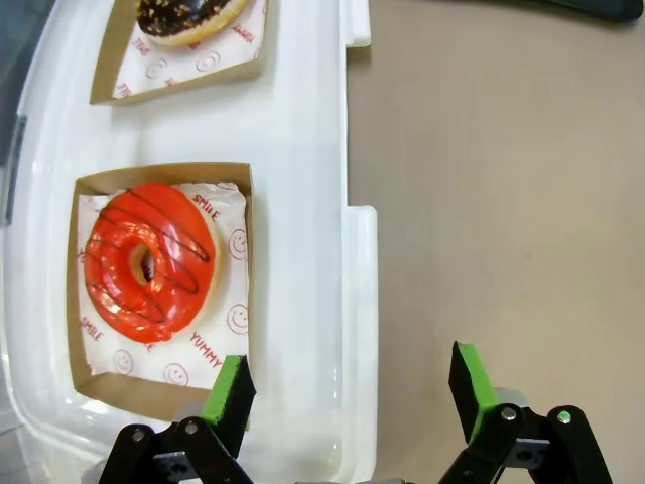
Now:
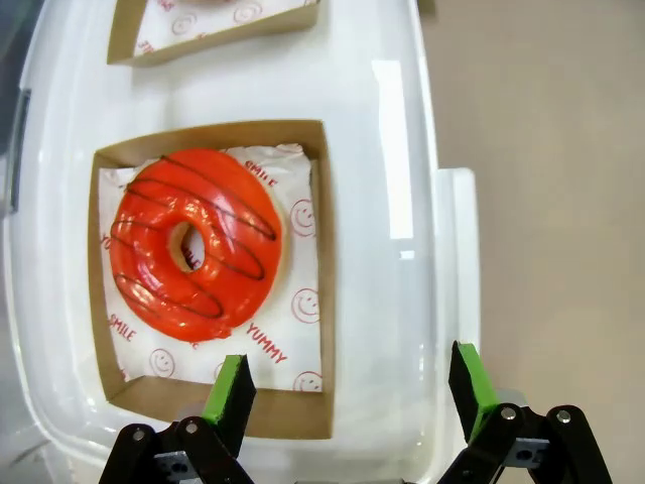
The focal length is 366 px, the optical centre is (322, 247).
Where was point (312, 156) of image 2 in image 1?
[246, 193]
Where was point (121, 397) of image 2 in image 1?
[86, 388]
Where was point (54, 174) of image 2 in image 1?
[44, 194]
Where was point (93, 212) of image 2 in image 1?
[72, 230]
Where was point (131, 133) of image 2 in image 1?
[108, 164]
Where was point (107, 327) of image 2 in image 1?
[79, 327]
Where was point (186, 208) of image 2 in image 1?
[141, 232]
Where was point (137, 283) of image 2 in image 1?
[103, 292]
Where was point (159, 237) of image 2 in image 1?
[121, 255]
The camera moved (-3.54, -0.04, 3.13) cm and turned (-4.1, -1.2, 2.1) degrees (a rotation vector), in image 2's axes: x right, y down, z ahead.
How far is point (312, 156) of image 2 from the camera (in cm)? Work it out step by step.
In image 1: (246, 193)
Lens distortion: small
Without the rotation = (246, 193) rotated by (4.1, 1.2, -2.1) degrees = (251, 169)
Shift in x = 251 - 312 = -61 px
Pixels from centre = 251 - 322 = -71 px
Depth = (focal length * move right - pixels from centre * move ahead) / shift = (366 * (-3.54) - (-71) * 3.13) / (-61) = (-1295.64 - (-222.23)) / (-61) = -1073.41 / (-61) = 17.6 cm
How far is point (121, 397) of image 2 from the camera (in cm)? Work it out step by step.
In image 1: (86, 388)
Lens distortion: too large to triangulate
Depth by eye: about 17.4 cm
